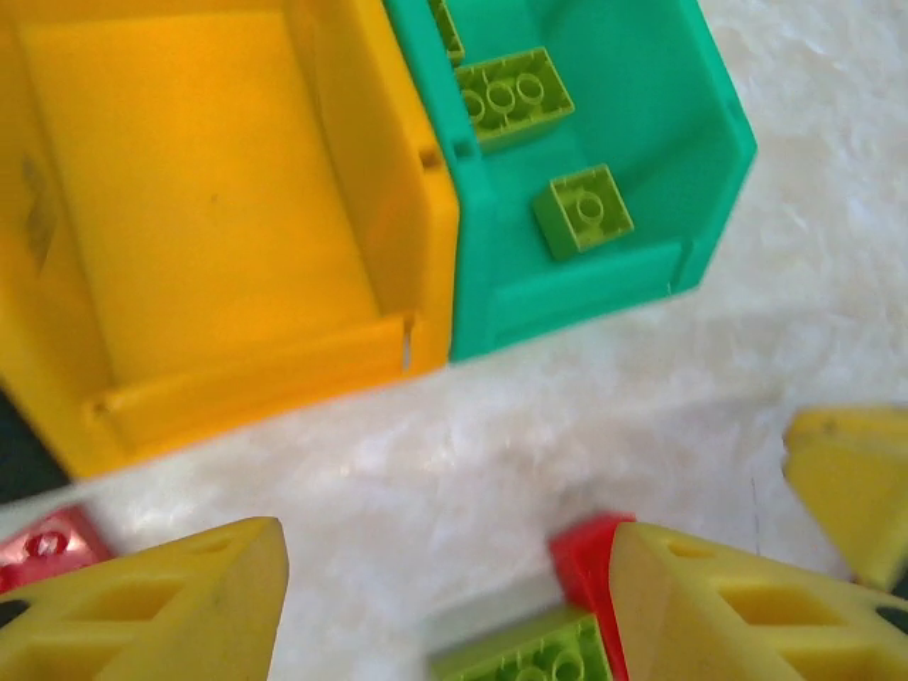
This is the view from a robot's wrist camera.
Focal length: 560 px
In the end effector's frame, what is the left/right and up/down move toward the lime green brick located at 582,212 in inches? Answer in a sentence. Translate 2.3 inches right and 0.7 inches up.
Estimate the left/right move needed to align the gripper with the glossy red brick located at 582,549. Answer in inches. Tell me briefly. 2.0 inches right, approximately.
Please tell me the depth of the lime green brick located at 582,212 as seen from the camera. Answer in inches. Answer in a sentence. I'd estimate 9.7 inches.
How far is the glossy red brick located at 582,549 from where the picture was taken in inches? Tell me briefly. Close to 8.4 inches.
In the robot's wrist image, does the tool tip move up or down to aim at the glossy red brick located at 582,549? Answer in a sentence. I'd say down.
